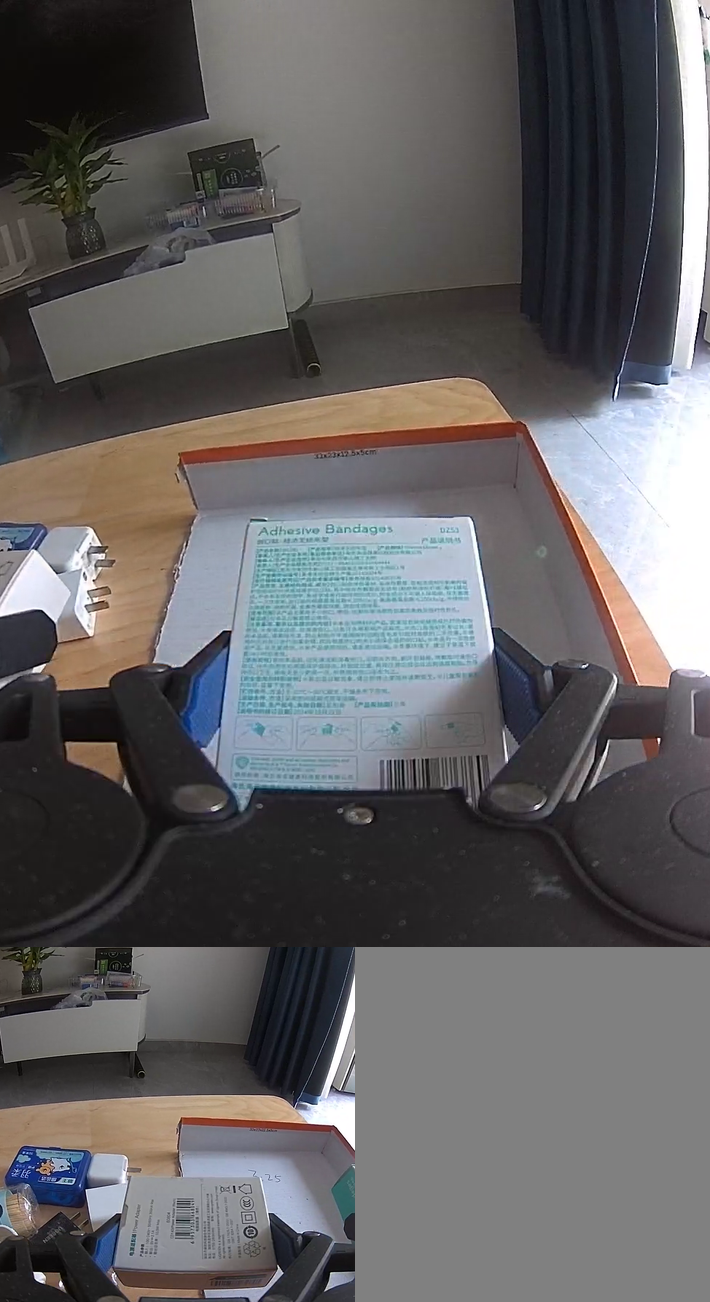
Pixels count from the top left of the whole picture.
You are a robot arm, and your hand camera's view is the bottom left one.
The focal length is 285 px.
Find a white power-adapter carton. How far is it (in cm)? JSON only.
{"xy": [195, 1222], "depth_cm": 12.1}
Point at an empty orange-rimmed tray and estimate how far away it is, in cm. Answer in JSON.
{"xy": [344, 1147], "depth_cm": 30.3}
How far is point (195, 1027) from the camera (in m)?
1.356
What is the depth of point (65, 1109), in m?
0.341
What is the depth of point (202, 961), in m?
1.110
